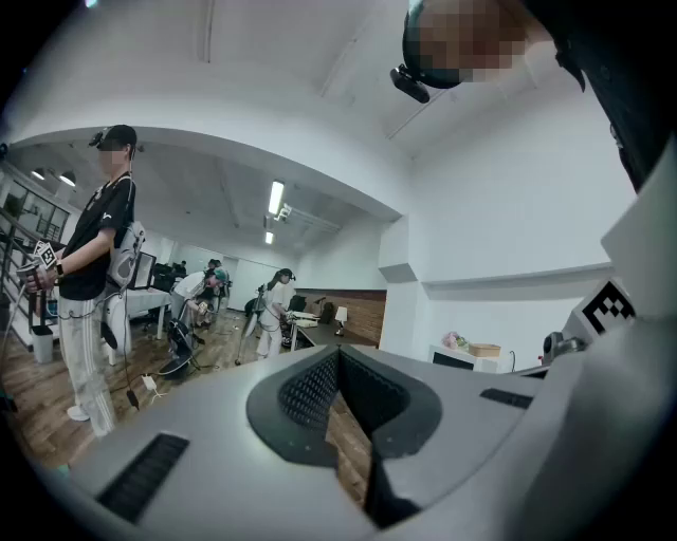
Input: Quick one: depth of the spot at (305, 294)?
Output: Estimated at 16.8 ft.
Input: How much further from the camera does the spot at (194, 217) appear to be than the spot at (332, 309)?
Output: Approximately 4.3 ft.
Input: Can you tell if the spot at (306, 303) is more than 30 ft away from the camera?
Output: Nope.
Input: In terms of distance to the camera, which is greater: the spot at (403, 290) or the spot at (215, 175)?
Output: It would be the spot at (215, 175).
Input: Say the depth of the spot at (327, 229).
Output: Looks like 12.1 ft.
